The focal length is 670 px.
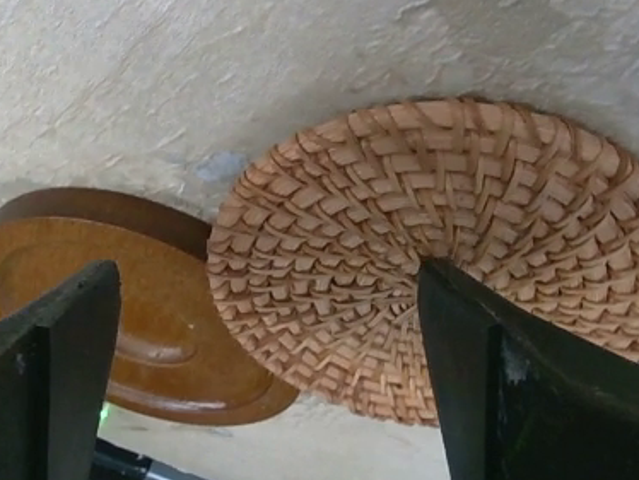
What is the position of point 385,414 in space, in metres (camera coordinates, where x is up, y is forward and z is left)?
(-0.048, 0.192, -0.018)

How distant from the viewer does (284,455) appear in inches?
11.02

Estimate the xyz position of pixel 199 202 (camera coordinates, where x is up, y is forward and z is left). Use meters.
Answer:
(0.010, 0.169, 0.031)

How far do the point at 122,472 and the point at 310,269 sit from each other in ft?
0.74

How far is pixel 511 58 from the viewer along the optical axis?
12.1 centimetres

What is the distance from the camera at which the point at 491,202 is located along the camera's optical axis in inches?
5.40

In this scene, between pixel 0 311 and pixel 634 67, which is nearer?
pixel 634 67

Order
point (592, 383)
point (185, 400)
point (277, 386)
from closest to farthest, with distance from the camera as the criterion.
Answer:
point (592, 383), point (277, 386), point (185, 400)

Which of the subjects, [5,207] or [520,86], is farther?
[5,207]

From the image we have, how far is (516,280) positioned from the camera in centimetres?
15.1

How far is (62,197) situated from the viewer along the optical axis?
0.569ft

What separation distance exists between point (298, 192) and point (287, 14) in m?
0.04

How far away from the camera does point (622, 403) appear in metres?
0.07

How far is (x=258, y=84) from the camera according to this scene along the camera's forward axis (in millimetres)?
136

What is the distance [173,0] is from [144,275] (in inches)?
3.32

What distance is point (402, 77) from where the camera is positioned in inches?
5.06

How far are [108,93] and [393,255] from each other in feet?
0.24

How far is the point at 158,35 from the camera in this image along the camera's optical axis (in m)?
0.13

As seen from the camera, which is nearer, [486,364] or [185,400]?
[486,364]

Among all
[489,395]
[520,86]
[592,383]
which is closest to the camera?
[592,383]

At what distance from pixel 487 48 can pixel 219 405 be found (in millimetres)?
158

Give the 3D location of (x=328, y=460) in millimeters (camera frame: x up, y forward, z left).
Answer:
(-88, 275, -3)

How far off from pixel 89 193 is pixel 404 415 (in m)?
0.11
